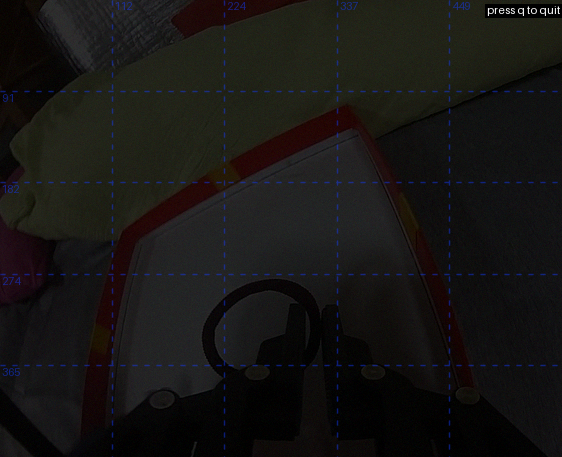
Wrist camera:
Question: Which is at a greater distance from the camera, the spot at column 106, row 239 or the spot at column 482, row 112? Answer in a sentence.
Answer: Comparing the spot at column 482, row 112 and the spot at column 106, row 239, the more distant object is the spot at column 106, row 239.

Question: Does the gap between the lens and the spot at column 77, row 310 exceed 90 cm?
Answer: Nope.

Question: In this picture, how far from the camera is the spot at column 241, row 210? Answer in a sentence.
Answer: Relative to the camera, the spot at column 241, row 210 sits at a depth of 25.3 cm.

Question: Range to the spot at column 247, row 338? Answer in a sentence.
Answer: From where the picture was taken, the spot at column 247, row 338 is about 17.2 cm away.

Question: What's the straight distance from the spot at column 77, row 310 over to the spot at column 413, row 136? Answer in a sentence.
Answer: The Euclidean distance from the spot at column 77, row 310 to the spot at column 413, row 136 measures 44.8 cm.

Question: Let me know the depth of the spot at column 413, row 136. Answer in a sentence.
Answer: The distance from the camera to the spot at column 413, row 136 is 21.6 cm.

